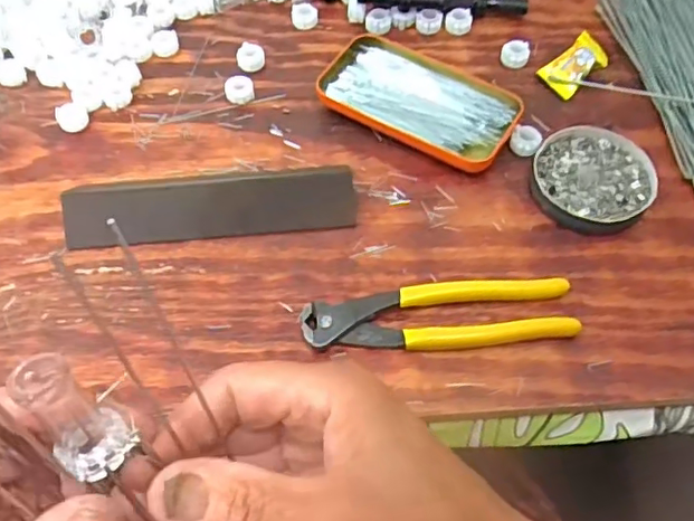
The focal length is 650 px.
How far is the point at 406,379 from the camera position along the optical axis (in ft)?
1.28

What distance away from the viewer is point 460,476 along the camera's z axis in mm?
224

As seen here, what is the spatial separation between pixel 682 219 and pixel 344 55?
0.27m

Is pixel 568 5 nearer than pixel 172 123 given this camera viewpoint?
No

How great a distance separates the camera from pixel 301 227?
44.7 centimetres

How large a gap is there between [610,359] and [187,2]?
0.44m

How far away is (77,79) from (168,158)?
112mm

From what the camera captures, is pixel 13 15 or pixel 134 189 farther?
pixel 13 15

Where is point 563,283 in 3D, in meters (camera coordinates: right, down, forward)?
(0.138, 0.015, 0.412)

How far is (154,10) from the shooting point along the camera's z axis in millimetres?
549

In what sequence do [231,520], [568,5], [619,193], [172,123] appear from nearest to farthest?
[231,520]
[619,193]
[172,123]
[568,5]

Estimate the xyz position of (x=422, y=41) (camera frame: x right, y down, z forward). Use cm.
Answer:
(6.3, -18.3, 54.2)

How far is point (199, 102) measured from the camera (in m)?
0.51

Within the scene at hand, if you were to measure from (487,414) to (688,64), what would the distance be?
1.082 feet

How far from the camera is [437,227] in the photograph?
447mm

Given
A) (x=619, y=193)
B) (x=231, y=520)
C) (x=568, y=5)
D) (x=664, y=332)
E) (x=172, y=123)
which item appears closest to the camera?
(x=231, y=520)

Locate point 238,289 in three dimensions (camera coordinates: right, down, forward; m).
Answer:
(-0.071, 0.019, 0.423)

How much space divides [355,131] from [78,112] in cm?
21.3

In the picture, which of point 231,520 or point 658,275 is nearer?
point 231,520

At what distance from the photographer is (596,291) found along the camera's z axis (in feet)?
1.37

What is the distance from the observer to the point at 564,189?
0.45 metres

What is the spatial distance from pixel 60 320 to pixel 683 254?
411mm

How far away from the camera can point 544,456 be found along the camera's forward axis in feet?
3.92
